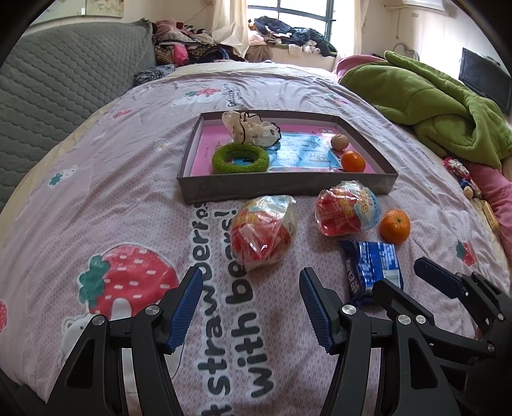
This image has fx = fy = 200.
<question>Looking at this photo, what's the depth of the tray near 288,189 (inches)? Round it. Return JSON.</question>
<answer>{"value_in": 9}</answer>
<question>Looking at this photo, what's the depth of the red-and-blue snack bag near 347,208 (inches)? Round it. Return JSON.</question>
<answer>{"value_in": 6}</answer>
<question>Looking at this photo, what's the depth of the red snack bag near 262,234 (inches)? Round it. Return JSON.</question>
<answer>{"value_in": 5}</answer>
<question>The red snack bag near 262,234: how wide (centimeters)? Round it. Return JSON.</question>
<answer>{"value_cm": 5}</answer>
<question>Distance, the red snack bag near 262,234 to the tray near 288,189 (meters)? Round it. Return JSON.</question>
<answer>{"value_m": 0.11}</answer>
